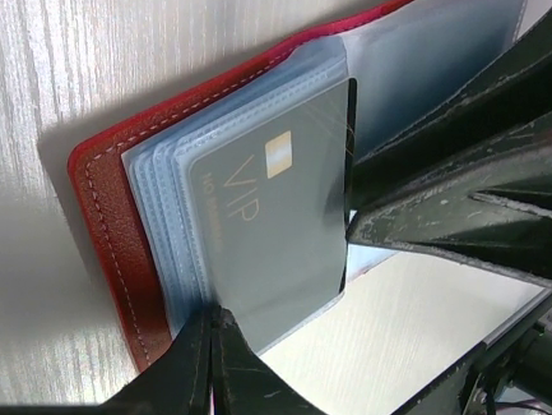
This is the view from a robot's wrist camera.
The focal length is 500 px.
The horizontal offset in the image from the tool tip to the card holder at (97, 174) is 2.5 centimetres to the left.
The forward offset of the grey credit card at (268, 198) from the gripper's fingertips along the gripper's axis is 1.8 centimetres.
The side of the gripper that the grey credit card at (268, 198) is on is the right.
